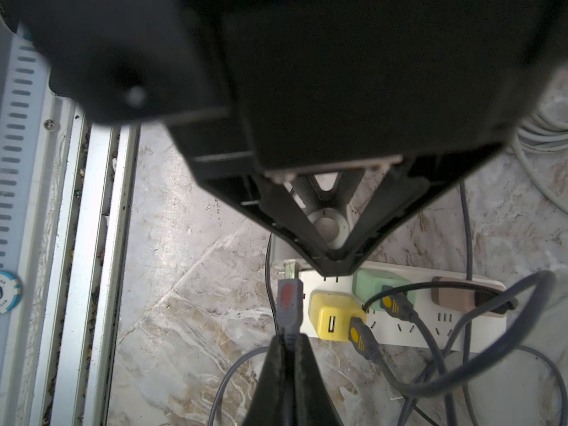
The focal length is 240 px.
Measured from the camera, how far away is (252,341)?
26.0cm

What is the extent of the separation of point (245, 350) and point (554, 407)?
1.239 ft

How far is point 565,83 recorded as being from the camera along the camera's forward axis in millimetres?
302

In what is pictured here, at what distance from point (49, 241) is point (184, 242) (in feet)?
0.434

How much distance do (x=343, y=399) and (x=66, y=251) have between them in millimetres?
330

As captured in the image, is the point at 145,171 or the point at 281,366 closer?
the point at 281,366

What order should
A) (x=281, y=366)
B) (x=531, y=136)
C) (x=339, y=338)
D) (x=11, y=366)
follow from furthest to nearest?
(x=531, y=136)
(x=11, y=366)
(x=339, y=338)
(x=281, y=366)

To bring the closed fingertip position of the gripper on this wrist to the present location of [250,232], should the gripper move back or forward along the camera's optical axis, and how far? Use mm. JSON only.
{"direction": "forward", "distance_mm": 170}

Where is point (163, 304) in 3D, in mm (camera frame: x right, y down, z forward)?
(-127, 90, 257)

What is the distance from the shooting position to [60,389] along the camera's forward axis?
24.7 centimetres

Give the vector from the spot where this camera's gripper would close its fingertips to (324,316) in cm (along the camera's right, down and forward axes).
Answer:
(3.0, 2.9, 9.9)

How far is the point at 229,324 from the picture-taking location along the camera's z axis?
0.851ft

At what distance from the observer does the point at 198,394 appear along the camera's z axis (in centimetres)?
25.4

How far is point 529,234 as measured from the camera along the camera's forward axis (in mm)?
290

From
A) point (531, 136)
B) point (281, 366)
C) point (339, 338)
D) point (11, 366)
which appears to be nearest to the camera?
point (281, 366)

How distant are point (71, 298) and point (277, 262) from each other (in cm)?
21.3

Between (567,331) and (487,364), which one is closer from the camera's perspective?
(487,364)

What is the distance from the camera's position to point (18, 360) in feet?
0.802

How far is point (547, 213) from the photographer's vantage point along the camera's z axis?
0.961 ft

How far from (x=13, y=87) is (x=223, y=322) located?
0.317 m

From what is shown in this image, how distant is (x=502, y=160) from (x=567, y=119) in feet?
0.338

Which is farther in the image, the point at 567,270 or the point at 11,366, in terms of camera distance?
the point at 567,270

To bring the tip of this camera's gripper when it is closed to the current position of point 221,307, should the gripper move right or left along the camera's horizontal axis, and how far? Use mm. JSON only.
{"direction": "left", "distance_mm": 70}

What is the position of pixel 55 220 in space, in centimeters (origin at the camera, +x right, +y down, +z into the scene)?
(-23.5, 0.7, 25.2)

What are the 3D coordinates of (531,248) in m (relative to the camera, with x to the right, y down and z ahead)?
(0.309, 0.041, 0.289)

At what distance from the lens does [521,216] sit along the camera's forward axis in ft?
0.952

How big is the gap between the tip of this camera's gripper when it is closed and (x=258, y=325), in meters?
0.180
